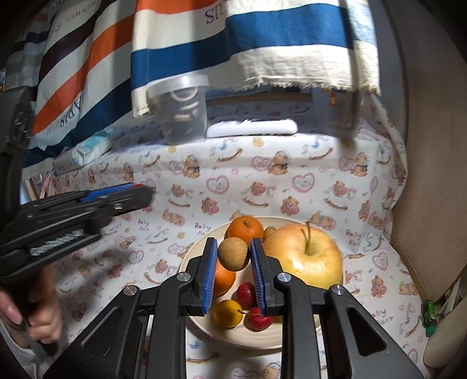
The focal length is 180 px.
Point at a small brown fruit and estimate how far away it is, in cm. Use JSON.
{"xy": [232, 252], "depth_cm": 11.6}
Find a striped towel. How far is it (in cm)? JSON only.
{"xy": [247, 44], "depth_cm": 16.6}
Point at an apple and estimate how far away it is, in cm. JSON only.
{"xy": [307, 253], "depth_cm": 15.0}
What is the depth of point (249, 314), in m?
0.148
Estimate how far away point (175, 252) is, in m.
0.263
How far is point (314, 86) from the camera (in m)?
0.168
